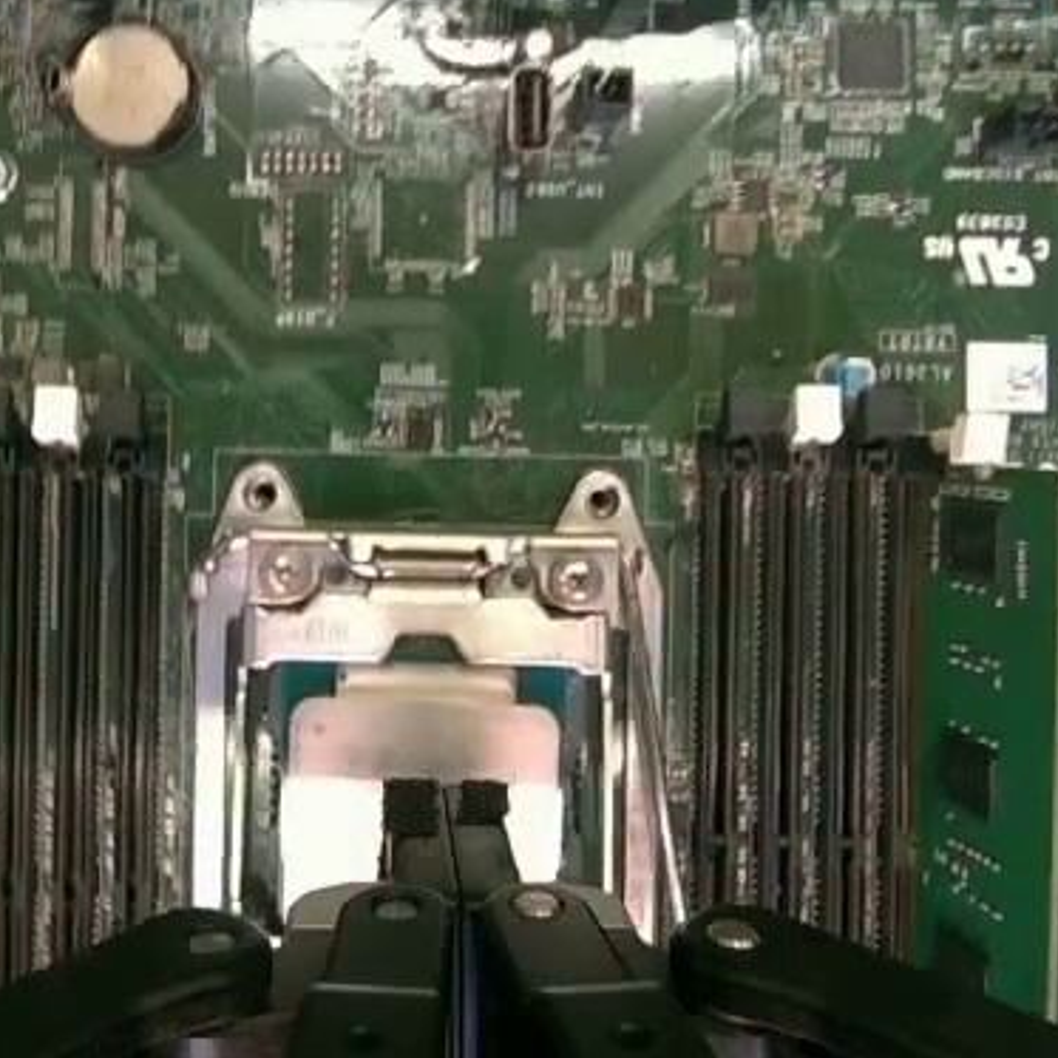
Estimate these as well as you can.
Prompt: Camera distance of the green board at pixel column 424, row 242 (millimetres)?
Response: Approx. 187 mm

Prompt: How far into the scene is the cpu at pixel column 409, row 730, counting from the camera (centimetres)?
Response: Approx. 17.2 cm

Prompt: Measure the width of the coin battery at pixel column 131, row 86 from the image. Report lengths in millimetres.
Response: Approx. 21 mm

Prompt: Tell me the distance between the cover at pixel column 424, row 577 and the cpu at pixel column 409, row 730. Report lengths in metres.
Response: Approx. 0.024 m

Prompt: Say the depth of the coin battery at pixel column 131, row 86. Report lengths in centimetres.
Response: Approx. 18.3 cm

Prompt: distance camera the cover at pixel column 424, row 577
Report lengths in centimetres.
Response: Approx. 17.9 cm

